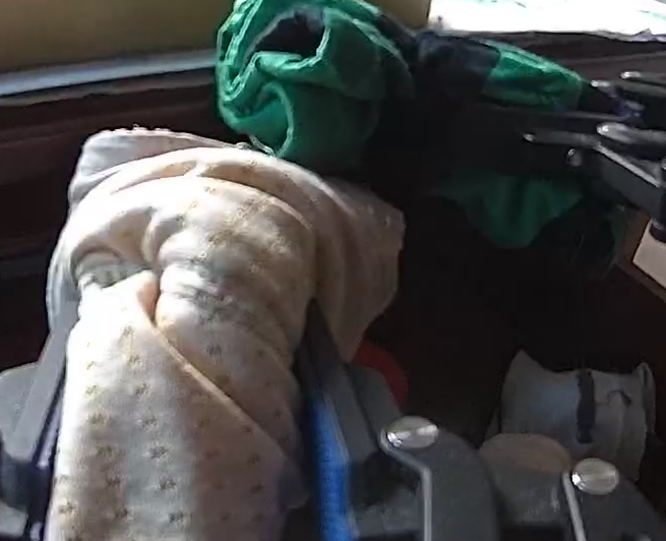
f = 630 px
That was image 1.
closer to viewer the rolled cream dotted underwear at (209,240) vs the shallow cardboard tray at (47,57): rolled cream dotted underwear
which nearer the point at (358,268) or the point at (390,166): point at (358,268)
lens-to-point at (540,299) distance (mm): 327
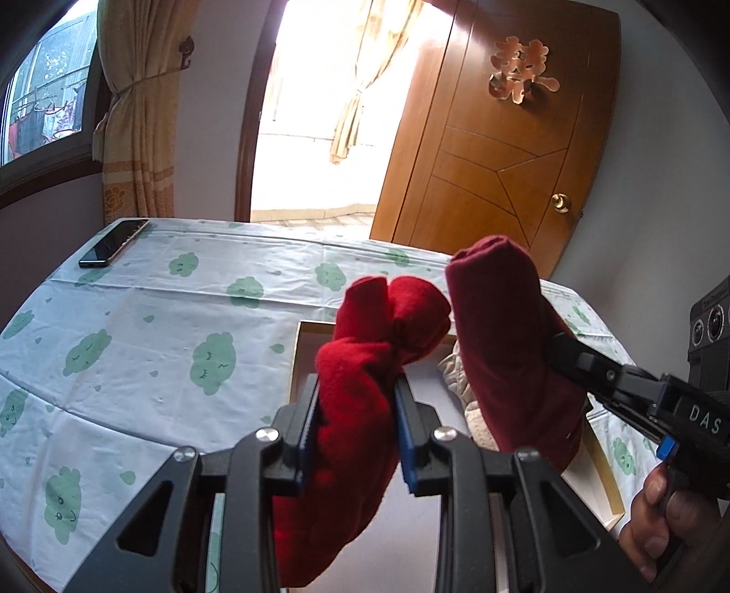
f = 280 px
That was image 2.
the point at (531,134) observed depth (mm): 658
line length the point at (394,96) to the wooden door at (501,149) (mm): 2027
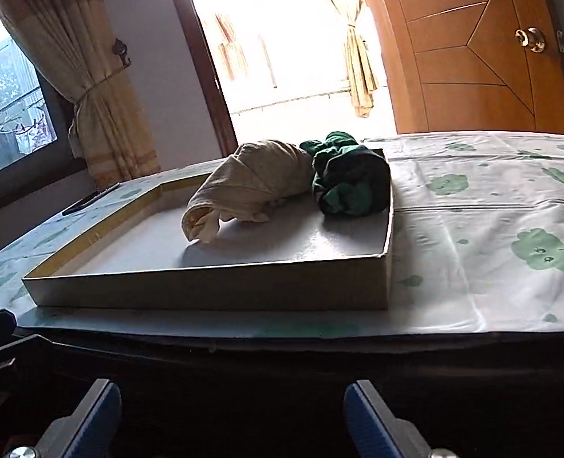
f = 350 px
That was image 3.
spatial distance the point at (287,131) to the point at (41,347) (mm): 2785
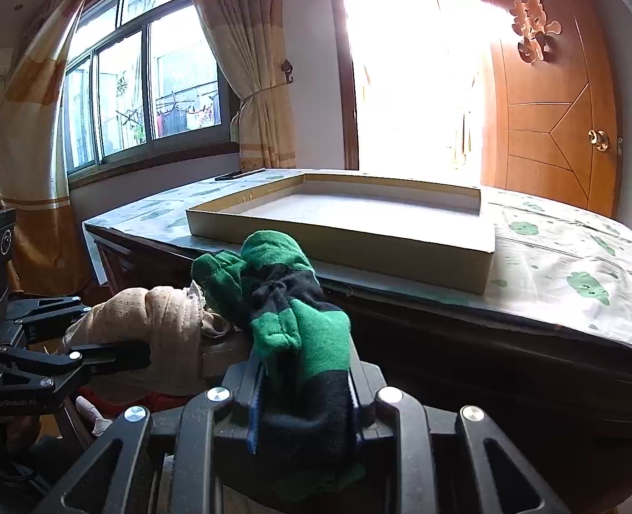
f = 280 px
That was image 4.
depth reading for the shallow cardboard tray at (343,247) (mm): 196
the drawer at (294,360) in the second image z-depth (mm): 210
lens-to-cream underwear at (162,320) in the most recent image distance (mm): 135
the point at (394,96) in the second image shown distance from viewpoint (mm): 2103
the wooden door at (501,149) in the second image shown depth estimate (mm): 774
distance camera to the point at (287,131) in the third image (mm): 2774
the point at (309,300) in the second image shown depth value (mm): 313
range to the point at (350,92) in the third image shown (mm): 2723
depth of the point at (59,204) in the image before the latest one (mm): 1155
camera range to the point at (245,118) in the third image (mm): 2673
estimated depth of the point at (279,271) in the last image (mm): 134
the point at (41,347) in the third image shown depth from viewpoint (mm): 124
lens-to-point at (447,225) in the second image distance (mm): 1080
